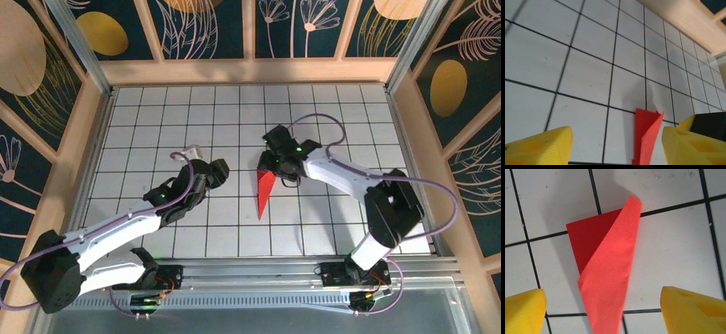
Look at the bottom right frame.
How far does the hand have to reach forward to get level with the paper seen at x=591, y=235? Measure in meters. 0.089 meters
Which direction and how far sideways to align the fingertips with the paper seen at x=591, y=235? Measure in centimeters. left: 1.0 centimeters
